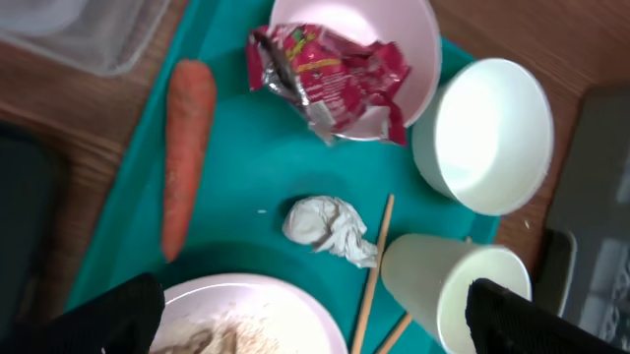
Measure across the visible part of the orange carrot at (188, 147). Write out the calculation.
Actual size ≈ 11.1 cm
Edge pixels: (185, 236), (192, 60)
Size in pixels = √((192 - 185)² + (236 - 60)²) = 176 px
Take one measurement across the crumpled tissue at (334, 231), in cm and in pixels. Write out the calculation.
Actual size ≈ 3.7 cm
Edge pixels: (327, 251), (345, 202)
Size in pixels = √((345 - 327)² + (251 - 202)²) = 52 px
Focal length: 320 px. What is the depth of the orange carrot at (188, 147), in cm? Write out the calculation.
Depth = focal length · actual size / size in pixels = 320 · 11.1 / 176 = 20.2 cm
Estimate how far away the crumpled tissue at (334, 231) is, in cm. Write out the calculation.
Depth = focal length · actual size / size in pixels = 320 · 3.7 / 52 = 22.8 cm
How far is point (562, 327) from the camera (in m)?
0.06
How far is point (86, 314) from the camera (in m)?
0.07
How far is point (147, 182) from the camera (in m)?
0.21
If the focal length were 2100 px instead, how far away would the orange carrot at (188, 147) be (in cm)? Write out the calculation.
Depth = focal length · actual size / size in pixels = 2100 · 11.1 / 176 = 132.4 cm
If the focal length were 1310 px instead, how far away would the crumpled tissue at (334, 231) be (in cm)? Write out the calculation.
Depth = focal length · actual size / size in pixels = 1310 · 3.7 / 52 = 93.2 cm
